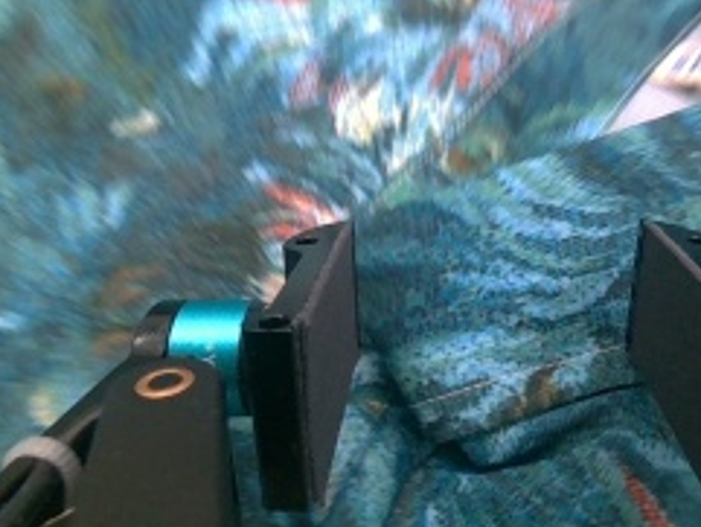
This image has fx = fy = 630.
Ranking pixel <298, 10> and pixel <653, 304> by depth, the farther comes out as pixel <298, 10>.
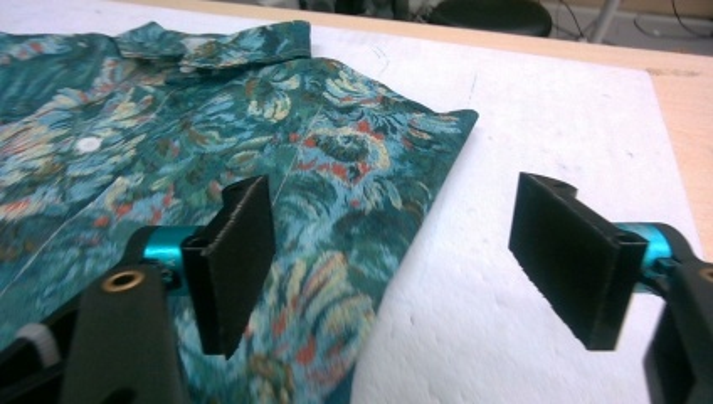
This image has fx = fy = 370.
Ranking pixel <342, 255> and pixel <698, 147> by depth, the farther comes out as pixel <698, 147>.
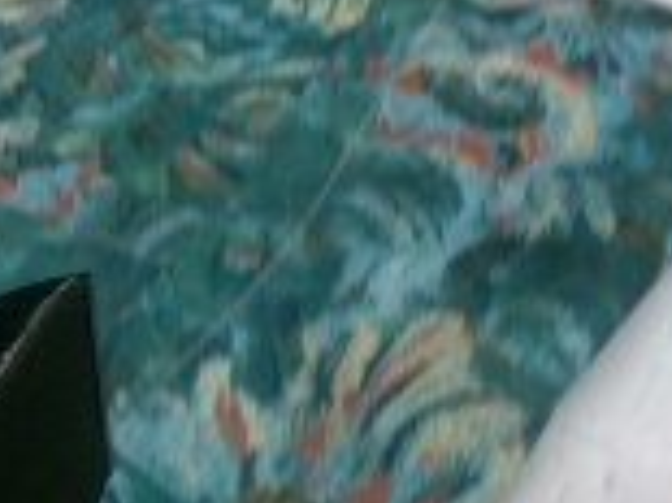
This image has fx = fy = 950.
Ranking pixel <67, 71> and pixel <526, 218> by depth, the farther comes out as pixel <67, 71>.
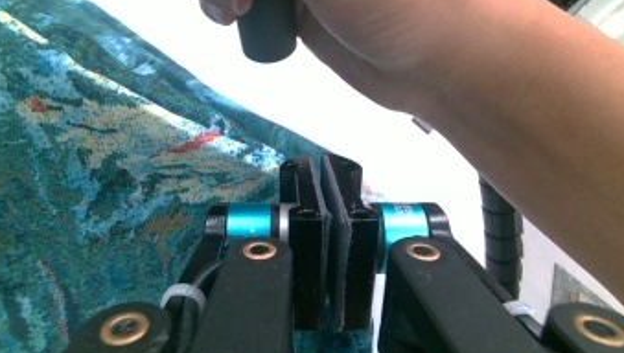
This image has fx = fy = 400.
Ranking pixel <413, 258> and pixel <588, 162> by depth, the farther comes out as pixel <588, 162>.
